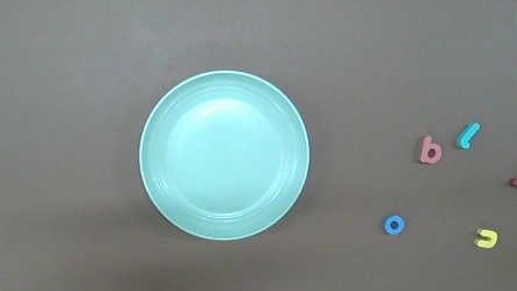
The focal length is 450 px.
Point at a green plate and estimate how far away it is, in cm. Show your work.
Position in the image: (225, 142)
Edges: (139, 155), (308, 155)
Apparent size = 308 - 139 = 169 px
Real size ≈ 19.7 cm
Depth = focal length · real size / apparent size = 450 · 19.7 / 169 = 52.5 cm
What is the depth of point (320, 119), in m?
0.54
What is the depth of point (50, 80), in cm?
52.2
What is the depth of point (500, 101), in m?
0.55
